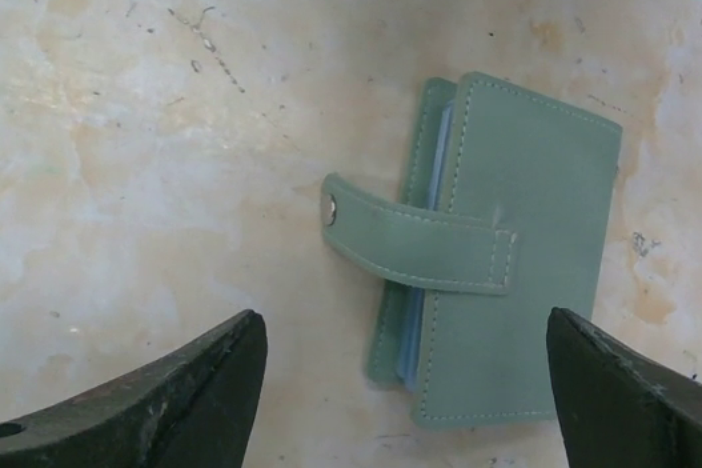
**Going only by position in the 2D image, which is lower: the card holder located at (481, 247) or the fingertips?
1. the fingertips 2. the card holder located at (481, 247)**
1.

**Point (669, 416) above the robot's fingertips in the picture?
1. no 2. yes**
1.

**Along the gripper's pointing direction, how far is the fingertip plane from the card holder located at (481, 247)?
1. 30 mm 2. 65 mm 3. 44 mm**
1.

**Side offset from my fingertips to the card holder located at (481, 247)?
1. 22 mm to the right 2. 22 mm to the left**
1.

